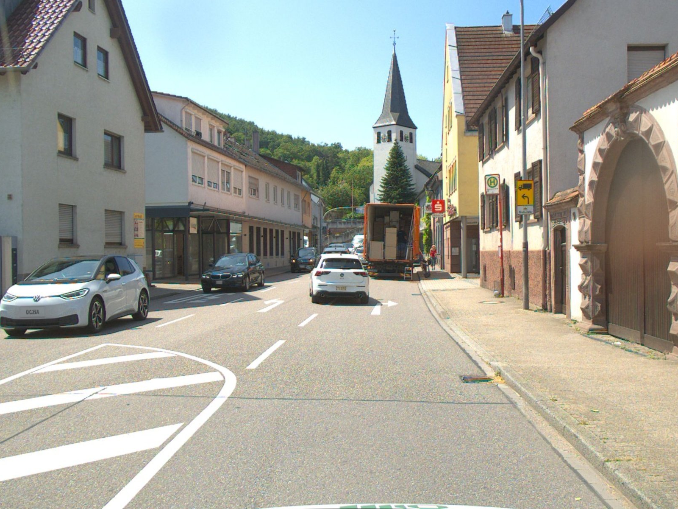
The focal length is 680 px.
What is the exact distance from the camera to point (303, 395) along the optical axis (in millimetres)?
7364

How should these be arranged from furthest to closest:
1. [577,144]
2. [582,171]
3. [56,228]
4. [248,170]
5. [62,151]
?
[248,170]
[62,151]
[56,228]
[577,144]
[582,171]

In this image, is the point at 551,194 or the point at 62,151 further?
the point at 62,151

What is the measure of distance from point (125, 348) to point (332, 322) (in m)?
5.39

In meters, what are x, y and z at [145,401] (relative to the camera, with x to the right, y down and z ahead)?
(-1.97, 1.42, 7.03)

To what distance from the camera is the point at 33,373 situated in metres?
8.72

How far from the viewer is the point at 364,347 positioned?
1122 cm

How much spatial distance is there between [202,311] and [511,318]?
8250 mm

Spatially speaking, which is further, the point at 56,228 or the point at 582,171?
the point at 56,228

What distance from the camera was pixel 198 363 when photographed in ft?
31.0

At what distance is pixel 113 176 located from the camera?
27.0 meters

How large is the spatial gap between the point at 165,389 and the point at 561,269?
11389mm

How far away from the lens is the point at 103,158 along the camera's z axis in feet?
86.1

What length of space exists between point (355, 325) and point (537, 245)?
584cm

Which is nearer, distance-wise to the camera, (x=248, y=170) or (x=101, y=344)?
(x=101, y=344)

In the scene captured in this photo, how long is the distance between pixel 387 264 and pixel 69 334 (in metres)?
25.0

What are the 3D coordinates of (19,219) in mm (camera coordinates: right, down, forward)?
(-9650, -1016, 20949)

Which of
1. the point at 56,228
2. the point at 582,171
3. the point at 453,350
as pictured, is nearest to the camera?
the point at 453,350

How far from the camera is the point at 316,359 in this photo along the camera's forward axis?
32.3ft

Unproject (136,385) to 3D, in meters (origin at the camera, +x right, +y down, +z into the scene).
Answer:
(-2.29, 1.42, 7.82)

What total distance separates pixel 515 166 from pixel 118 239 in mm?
16053

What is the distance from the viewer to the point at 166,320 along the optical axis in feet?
53.5

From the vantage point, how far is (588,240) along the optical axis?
1379 centimetres
